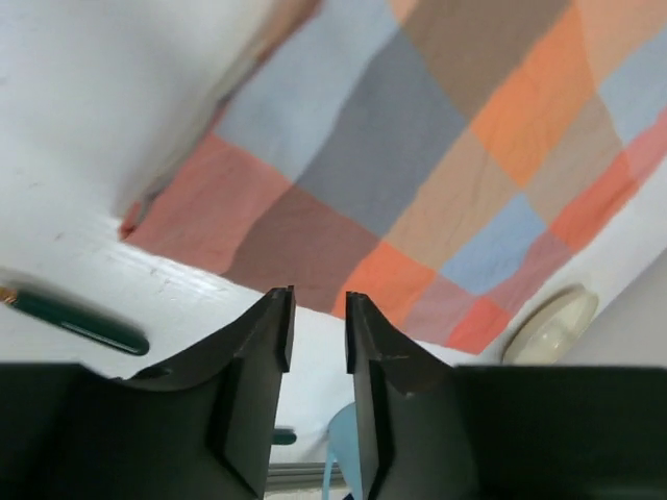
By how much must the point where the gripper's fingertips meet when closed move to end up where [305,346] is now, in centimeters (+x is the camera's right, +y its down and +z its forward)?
(-1.8, 6.4, 20.7)

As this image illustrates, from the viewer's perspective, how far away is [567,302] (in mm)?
603

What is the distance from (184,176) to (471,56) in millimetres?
187

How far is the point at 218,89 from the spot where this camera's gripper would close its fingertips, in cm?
11.8

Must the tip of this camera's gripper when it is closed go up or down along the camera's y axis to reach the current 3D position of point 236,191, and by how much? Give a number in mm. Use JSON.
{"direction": "up", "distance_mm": 51}

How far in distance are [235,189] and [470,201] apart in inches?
8.20

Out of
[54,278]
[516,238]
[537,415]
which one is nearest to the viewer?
[537,415]

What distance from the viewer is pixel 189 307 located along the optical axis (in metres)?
0.266

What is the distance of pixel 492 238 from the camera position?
398mm

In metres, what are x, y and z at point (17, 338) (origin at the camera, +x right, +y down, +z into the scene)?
(-0.170, 0.045, 0.218)

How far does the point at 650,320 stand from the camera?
80.6 cm

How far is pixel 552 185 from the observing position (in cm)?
39.6

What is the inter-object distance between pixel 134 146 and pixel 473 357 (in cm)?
50.9

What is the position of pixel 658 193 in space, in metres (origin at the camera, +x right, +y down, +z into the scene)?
(0.463, -0.086, 0.577)

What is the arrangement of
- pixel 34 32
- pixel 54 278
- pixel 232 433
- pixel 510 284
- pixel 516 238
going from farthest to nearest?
1. pixel 510 284
2. pixel 516 238
3. pixel 54 278
4. pixel 34 32
5. pixel 232 433

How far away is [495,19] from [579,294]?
1.659ft

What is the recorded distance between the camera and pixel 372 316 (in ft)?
0.376

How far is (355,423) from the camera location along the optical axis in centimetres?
45.3

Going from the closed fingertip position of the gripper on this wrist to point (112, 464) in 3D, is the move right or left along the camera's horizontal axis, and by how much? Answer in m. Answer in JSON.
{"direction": "left", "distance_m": 0.017}

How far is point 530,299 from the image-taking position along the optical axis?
0.555 m

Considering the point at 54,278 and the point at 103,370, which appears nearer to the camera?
the point at 54,278

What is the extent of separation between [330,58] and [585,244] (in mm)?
451

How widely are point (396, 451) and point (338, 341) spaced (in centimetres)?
32.3

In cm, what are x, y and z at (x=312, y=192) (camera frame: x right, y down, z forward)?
(-1.3, -3.8, 25.3)

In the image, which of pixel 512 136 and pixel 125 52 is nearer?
pixel 125 52

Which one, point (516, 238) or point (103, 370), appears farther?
point (516, 238)

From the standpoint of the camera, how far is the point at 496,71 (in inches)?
10.71
